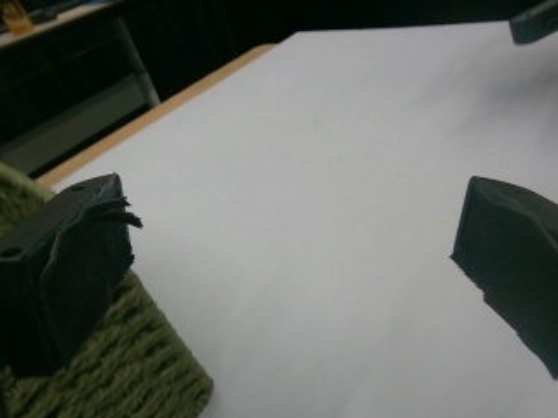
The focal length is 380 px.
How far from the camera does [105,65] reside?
1.718 meters

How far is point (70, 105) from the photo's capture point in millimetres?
1662

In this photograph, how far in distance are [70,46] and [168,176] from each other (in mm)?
1595

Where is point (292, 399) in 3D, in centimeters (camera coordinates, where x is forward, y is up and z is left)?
(18.3, -9.3, -0.6)

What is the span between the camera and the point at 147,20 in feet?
7.220

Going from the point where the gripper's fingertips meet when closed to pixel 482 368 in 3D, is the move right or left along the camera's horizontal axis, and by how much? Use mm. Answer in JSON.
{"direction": "right", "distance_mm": 87}

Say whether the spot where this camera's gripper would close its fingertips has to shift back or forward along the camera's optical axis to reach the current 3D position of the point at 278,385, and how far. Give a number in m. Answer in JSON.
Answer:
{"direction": "forward", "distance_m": 0.078}

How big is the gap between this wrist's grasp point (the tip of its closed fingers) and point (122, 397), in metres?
0.104

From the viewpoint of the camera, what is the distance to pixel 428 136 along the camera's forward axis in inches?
13.25

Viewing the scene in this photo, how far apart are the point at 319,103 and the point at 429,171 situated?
18.3cm

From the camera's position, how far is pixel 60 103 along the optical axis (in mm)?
1628

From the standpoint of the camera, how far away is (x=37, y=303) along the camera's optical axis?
0.063m

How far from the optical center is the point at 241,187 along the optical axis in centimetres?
33.7

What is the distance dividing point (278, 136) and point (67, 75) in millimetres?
1616

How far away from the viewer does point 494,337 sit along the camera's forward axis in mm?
186

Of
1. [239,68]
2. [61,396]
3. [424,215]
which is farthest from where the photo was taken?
[239,68]

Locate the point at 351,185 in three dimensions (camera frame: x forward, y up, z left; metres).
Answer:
(0.306, 0.019, -0.057)

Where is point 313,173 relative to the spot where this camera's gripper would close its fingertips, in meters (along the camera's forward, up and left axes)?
(0.219, 0.033, -0.023)

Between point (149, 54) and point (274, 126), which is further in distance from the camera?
point (149, 54)

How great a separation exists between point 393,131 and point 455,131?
0.173ft

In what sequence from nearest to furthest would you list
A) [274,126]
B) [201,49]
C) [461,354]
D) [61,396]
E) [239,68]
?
[61,396] → [461,354] → [274,126] → [239,68] → [201,49]

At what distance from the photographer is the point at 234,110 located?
480 mm

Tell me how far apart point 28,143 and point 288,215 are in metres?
1.671

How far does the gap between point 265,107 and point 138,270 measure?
27.0 cm

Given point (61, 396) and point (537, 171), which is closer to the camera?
point (61, 396)

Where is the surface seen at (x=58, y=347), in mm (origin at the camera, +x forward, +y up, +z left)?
(66, -25, 40)
